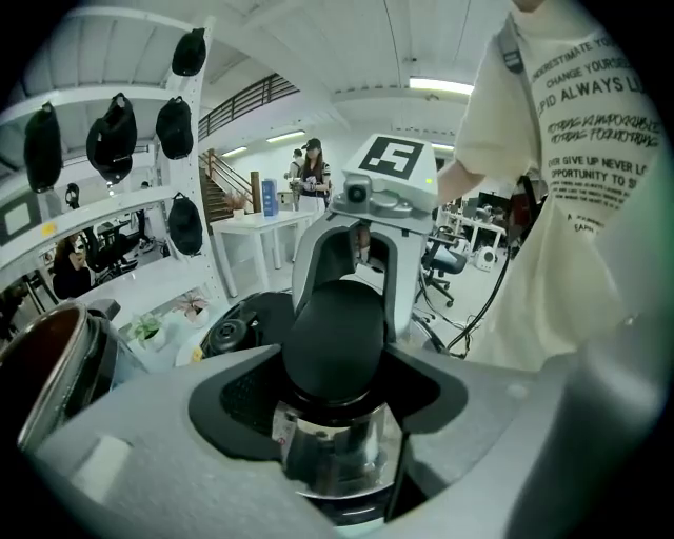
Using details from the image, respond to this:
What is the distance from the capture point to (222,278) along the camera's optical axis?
1.388 meters

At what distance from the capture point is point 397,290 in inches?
4.19

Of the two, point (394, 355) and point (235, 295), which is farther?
point (235, 295)

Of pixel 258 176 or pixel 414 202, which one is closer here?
pixel 414 202

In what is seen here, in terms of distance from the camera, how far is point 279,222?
1.168 metres

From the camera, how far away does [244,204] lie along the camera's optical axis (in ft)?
4.007

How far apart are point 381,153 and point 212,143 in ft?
20.461

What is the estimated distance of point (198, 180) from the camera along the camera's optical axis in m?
0.559

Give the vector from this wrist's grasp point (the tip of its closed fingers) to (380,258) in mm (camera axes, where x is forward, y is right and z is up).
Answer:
(49, 41, 62)

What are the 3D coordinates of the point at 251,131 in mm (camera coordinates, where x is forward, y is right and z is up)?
(3319, -2257, 3783)

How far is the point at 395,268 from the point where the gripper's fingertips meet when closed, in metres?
0.065

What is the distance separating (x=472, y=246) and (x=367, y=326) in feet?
12.154

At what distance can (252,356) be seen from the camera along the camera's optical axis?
0.081m

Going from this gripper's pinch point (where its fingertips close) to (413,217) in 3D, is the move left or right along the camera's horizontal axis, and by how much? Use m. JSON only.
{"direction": "right", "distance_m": 0.065}

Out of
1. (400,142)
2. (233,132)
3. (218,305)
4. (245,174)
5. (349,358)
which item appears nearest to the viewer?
(349,358)

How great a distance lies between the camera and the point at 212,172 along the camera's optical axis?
3.705m

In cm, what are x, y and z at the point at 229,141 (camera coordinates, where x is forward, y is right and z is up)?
(359.4, -316.7, 385.2)

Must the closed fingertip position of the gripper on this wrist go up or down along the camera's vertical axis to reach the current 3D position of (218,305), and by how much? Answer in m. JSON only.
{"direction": "down", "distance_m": 0.060}

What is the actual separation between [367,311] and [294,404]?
80 mm

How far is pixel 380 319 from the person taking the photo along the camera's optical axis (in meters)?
0.093

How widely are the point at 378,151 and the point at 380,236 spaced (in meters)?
0.087

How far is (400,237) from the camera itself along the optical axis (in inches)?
5.03

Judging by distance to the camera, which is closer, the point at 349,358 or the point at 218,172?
the point at 349,358

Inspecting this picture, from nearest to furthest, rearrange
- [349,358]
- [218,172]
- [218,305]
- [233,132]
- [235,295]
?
1. [349,358]
2. [218,305]
3. [235,295]
4. [233,132]
5. [218,172]

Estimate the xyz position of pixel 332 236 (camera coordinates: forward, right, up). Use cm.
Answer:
(14.2, 0.0, 2.8)

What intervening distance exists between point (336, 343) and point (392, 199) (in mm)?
125

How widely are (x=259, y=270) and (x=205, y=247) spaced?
505 millimetres
